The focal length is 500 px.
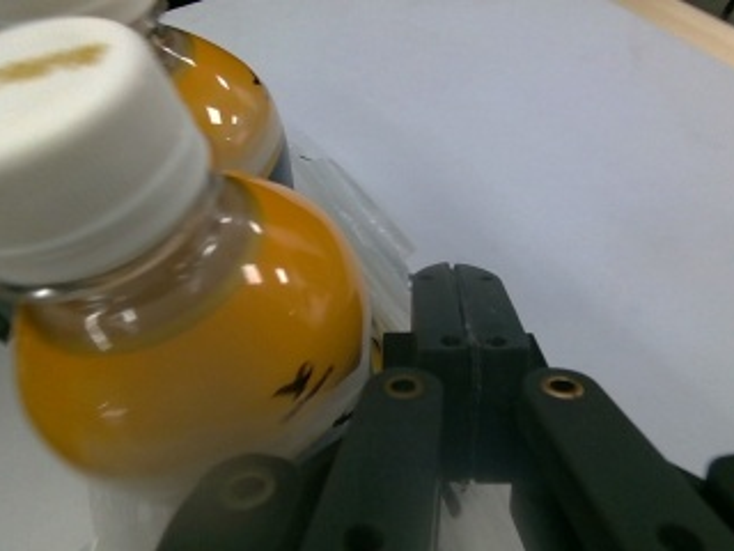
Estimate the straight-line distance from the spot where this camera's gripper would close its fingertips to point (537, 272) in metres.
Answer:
0.131

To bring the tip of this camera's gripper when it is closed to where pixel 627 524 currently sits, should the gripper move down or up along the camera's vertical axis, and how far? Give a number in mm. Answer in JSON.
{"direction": "down", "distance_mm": 18}

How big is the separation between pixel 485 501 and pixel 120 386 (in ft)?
0.462

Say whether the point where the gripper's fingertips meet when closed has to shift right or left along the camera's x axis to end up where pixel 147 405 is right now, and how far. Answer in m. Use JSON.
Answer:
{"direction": "left", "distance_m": 0.051}

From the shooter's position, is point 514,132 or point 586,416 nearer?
point 586,416

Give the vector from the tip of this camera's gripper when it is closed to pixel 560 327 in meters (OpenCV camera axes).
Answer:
(0.066, 0.016, 0.098)

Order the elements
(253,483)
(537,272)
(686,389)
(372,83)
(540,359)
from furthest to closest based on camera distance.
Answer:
(372,83) > (537,272) > (686,389) > (540,359) > (253,483)

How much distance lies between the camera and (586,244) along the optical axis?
0.757 ft

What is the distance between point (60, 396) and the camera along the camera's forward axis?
0.078m

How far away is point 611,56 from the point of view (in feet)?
1.027

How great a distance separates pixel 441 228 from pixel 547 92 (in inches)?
4.96

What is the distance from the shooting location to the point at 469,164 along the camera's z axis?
277 mm

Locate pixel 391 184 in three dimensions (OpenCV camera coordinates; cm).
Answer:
(1.4, -5.0, 27.8)

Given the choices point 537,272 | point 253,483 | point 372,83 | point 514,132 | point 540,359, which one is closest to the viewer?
point 253,483

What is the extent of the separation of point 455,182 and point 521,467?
0.213 metres

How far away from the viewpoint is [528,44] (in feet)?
1.101

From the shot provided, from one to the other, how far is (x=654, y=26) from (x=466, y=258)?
0.782ft

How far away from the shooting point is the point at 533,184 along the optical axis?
0.850ft

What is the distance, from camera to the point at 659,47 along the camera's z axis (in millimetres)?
311

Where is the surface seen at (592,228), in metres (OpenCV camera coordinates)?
(0.111, -0.023, 0.235)

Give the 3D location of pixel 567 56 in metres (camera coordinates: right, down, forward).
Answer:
(0.134, -0.146, 0.320)

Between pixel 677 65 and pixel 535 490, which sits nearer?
pixel 535 490

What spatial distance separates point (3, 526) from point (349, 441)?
0.211m

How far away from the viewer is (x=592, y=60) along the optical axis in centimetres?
31.4

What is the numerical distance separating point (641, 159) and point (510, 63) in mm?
118

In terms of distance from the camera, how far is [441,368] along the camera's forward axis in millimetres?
79

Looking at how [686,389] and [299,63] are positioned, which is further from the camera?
[299,63]
